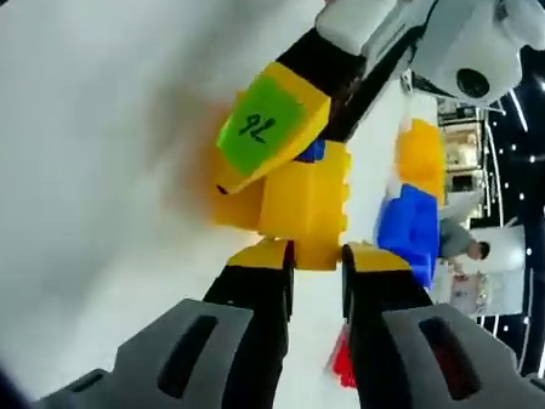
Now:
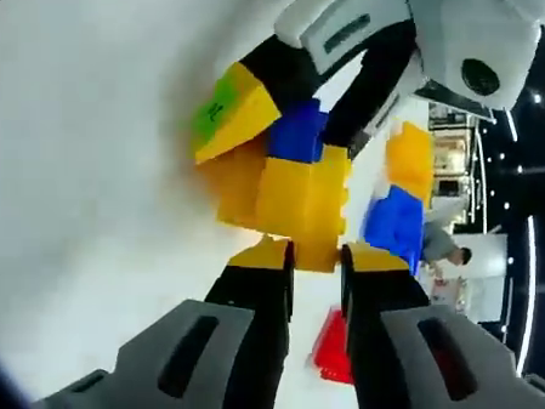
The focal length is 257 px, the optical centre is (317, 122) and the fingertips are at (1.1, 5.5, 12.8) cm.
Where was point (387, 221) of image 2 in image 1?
[402, 220]
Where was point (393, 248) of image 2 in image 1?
[406, 247]
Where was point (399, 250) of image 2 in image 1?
[415, 249]
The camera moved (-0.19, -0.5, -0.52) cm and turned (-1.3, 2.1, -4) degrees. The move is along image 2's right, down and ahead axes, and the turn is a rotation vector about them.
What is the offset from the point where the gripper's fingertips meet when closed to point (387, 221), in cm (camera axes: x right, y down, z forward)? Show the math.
Match in image 1: (402, 220)
Lens distortion: too large to triangulate
Estimated depth ≈ 35.6 cm
Right of the camera ≈ 10.6 cm
Down from the camera ≈ 14.9 cm
From the fingertips = (right, down, depth) - fingertips = (10.6, 14.9, 35.6) - (1.1, 5.5, 12.8) = (9.5, 9.4, 22.8) cm
Between the fingers? no
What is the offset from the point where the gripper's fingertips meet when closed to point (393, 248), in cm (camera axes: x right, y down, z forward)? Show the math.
Match in image 1: (406, 247)
Lens distortion: too large to triangulate
Estimated depth ≈ 33.5 cm
Right of the camera ≈ 11.3 cm
Down from the camera ≈ 18.6 cm
From the fingertips = (right, down, depth) - fingertips = (11.3, 18.6, 33.5) - (1.1, 5.5, 12.8) = (10.2, 13.1, 20.7) cm
Between the fingers? no
